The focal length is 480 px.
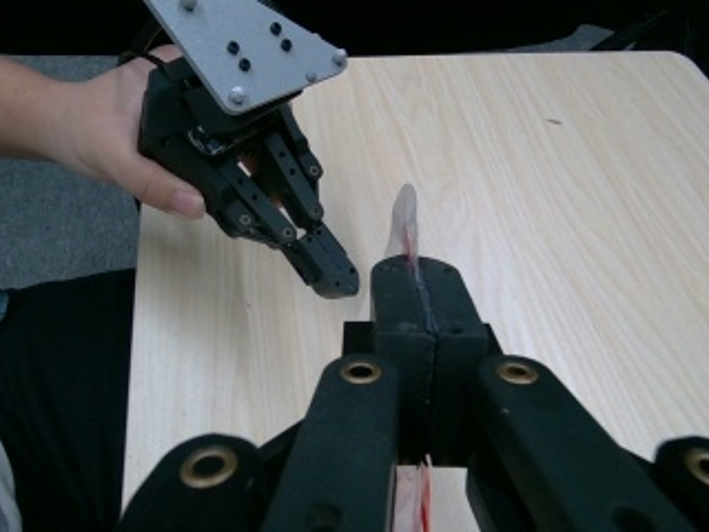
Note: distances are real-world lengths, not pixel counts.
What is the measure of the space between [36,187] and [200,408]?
1.08m

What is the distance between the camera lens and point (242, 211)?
9.17 inches

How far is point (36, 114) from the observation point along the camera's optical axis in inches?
10.10

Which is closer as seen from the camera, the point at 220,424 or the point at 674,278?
the point at 220,424

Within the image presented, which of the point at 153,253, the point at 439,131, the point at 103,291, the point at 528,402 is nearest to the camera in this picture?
the point at 528,402

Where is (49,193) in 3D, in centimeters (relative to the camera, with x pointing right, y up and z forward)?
(-69.5, 16.5, 111.5)

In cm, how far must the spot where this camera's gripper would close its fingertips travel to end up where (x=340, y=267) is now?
15.6

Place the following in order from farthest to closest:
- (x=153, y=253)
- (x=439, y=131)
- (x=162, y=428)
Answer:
(x=439, y=131)
(x=153, y=253)
(x=162, y=428)

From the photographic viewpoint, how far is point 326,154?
41.6cm

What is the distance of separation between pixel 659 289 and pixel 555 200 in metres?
0.11

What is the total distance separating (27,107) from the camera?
25.7 centimetres

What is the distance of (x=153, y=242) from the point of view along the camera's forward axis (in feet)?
1.17

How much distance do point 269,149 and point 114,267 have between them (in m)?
0.91

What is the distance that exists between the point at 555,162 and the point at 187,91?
34.2 centimetres

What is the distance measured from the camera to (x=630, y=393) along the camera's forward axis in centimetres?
32.0

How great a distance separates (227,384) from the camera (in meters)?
0.30

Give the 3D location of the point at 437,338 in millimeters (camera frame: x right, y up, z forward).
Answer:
(14, -12, 79)

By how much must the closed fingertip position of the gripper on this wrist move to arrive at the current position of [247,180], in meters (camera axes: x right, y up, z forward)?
(-0.064, 0.047, 0.121)

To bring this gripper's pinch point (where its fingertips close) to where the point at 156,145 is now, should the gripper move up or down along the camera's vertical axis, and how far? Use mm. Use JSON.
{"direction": "up", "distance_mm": 60}

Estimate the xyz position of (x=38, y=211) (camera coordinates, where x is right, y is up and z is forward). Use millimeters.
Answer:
(-703, 121, 1089)

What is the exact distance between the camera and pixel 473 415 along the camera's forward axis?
7.8cm

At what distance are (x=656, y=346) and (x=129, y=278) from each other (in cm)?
43.1

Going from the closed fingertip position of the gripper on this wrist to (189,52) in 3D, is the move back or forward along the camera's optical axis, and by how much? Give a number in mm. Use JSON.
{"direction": "forward", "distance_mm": 57}

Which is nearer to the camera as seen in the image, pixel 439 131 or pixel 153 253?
pixel 153 253

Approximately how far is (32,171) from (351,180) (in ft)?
3.50

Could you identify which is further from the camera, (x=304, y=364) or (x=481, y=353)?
(x=304, y=364)

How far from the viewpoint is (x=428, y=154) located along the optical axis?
42.6 centimetres
